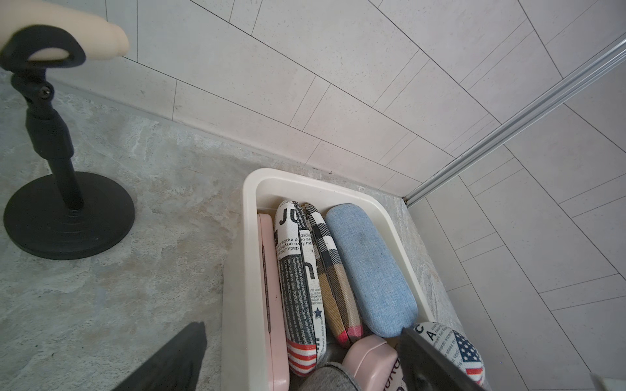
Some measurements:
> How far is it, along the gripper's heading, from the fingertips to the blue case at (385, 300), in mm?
120mm in the pointing direction.
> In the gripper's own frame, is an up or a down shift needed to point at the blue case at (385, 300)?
Move down.
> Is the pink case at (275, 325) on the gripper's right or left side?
The pink case at (275, 325)? left.
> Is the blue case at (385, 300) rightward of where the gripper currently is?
Yes
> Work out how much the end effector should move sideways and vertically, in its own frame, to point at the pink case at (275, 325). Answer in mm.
Go 28mm left and 100mm down.
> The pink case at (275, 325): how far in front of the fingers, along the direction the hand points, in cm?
Approx. 7.4cm.
